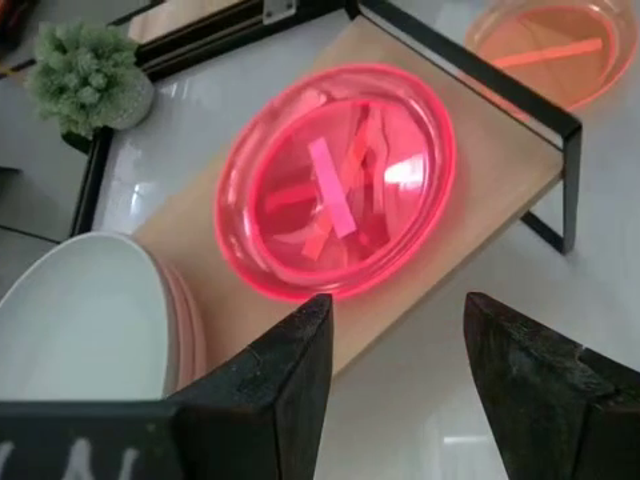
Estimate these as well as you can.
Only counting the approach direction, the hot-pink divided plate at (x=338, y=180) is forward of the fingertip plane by 171 mm.
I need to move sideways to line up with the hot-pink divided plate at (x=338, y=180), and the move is 26 mm left.
